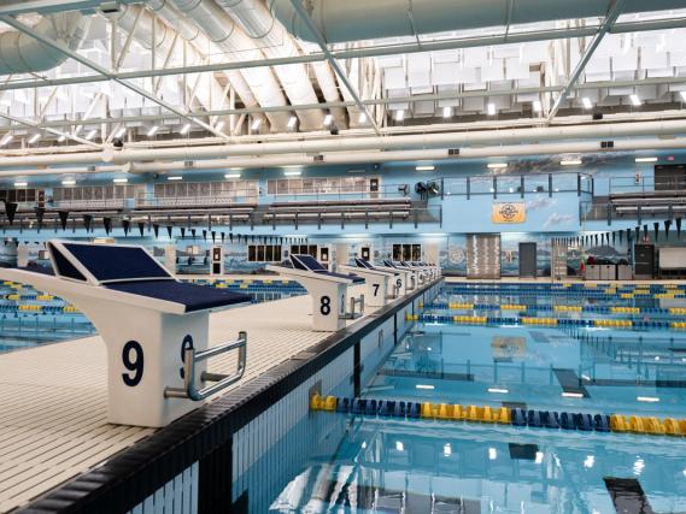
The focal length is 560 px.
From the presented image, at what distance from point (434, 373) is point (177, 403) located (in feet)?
13.8

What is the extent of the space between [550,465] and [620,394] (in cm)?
228

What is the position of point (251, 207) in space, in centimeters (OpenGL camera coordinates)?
(-437, 236, -2674)

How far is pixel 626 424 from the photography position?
154 inches

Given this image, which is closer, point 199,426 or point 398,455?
point 199,426

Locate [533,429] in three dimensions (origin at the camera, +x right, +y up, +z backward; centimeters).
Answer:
(138, -125, -405)

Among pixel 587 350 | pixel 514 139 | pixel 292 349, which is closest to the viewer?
pixel 292 349

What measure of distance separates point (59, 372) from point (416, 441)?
2424 millimetres

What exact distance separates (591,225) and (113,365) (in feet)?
73.8

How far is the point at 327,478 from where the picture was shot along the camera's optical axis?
3.30m

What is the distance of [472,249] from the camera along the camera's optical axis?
2470cm

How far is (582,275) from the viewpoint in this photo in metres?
24.0

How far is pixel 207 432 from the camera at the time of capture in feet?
7.99

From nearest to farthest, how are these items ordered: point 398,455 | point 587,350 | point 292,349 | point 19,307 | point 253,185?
point 398,455, point 292,349, point 587,350, point 19,307, point 253,185

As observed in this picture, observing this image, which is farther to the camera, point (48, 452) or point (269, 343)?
point (269, 343)

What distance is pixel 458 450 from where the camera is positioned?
3670 mm

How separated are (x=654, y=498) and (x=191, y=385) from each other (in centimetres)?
242

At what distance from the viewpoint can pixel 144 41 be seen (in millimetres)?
12775

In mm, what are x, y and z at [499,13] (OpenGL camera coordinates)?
(1966, 3055, -7021)

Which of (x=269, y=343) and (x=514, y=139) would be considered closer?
(x=269, y=343)

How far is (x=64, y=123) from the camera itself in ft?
51.9

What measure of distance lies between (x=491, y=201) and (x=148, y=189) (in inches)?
667

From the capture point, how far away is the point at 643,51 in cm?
1478
